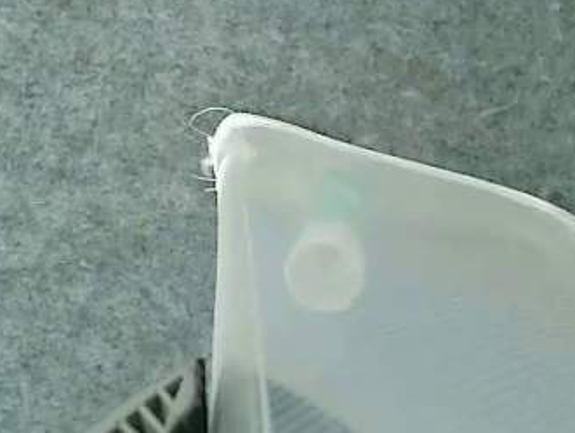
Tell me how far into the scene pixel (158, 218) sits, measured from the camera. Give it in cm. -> 27.0
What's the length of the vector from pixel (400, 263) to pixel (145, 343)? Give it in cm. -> 9.0
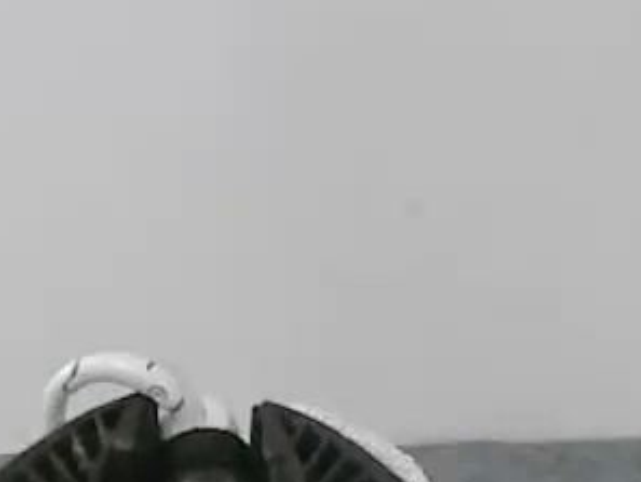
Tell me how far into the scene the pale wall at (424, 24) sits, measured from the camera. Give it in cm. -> 43.8
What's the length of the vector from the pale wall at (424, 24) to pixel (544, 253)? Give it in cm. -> 13.1
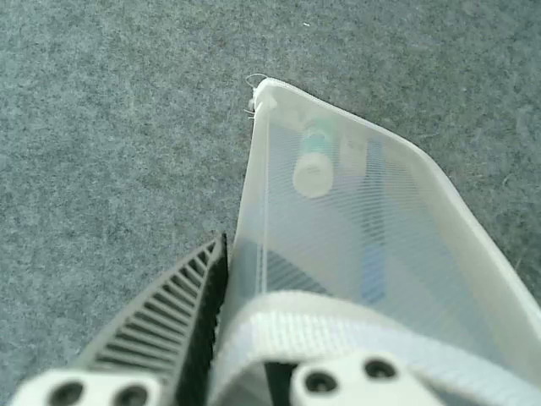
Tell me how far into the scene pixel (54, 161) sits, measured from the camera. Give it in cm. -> 25.0
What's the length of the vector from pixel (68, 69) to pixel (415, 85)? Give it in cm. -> 24.5
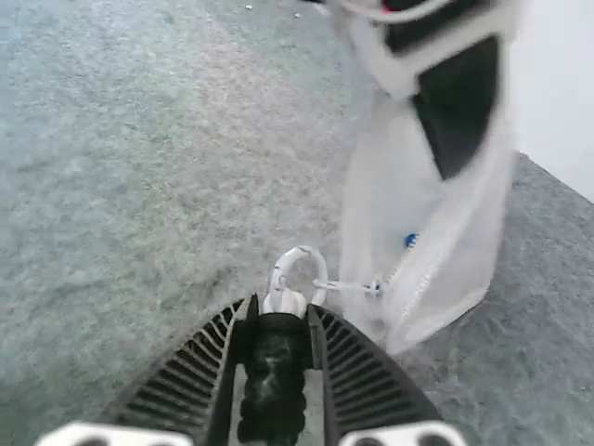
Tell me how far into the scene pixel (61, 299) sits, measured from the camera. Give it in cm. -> 24.3
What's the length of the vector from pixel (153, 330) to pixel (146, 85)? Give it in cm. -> 26.2
